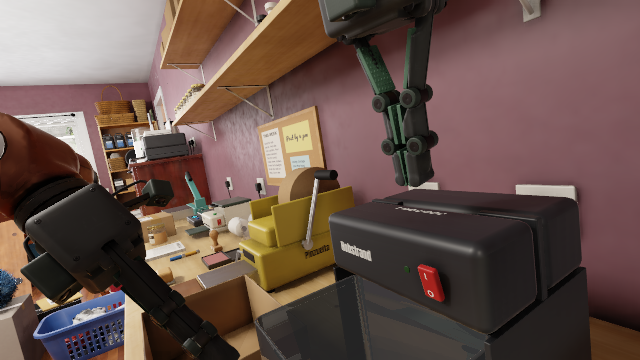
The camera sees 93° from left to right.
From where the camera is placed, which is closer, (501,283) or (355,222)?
(501,283)

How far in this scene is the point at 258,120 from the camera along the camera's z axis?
143.7cm

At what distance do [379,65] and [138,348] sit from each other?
0.65 metres

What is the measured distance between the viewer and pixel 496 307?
214 mm

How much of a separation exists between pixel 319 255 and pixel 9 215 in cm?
60.2

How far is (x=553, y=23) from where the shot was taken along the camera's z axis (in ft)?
1.47

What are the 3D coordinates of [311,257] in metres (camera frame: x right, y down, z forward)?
(-0.021, 0.194, 0.765)

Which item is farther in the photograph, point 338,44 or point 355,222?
point 338,44

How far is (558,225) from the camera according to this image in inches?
10.22

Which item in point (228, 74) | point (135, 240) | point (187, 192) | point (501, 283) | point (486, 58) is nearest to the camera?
point (501, 283)

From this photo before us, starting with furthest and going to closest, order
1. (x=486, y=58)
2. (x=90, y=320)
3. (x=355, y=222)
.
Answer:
(x=90, y=320)
(x=486, y=58)
(x=355, y=222)

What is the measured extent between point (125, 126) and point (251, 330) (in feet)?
16.52

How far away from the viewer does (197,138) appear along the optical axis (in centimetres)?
262.0

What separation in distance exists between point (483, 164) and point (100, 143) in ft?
17.64

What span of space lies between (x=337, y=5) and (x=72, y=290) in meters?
0.32

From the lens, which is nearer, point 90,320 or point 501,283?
point 501,283

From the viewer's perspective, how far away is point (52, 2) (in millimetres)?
2353

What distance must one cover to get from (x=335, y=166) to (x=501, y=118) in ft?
1.73

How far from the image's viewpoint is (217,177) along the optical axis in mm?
2303

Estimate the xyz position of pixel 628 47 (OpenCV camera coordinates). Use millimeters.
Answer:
(394, -169, 391)

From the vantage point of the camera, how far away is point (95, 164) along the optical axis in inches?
177.78

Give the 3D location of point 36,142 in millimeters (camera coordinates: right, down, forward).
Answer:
(-253, -34, 273)

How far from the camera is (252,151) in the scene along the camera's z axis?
5.192 ft
